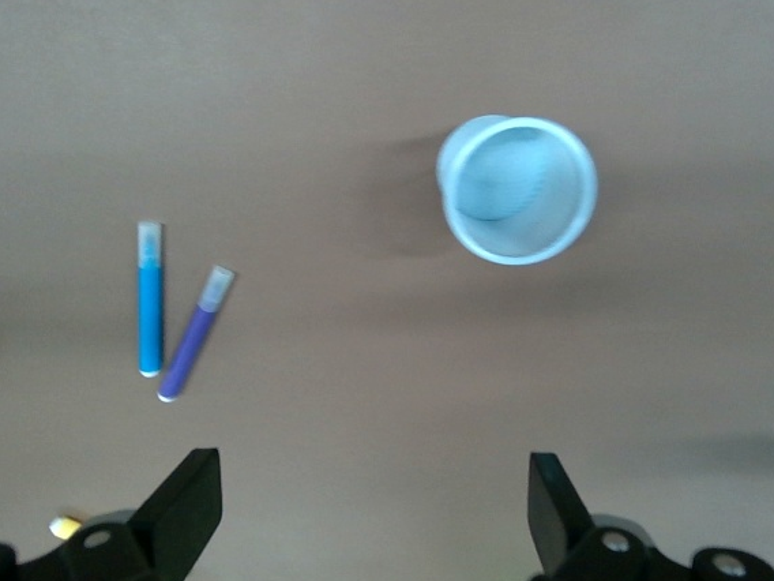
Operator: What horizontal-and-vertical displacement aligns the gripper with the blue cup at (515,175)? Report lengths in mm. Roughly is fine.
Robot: right by 91 millimetres and up by 106 millimetres
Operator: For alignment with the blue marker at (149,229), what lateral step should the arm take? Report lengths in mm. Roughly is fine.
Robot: left by 193 millimetres
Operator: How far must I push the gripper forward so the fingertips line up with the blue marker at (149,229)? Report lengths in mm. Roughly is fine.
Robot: about 254 millimetres
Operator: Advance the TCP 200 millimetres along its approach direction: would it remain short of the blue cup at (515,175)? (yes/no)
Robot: yes
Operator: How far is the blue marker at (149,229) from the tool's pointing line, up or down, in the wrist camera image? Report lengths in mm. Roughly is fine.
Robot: up by 64 millimetres
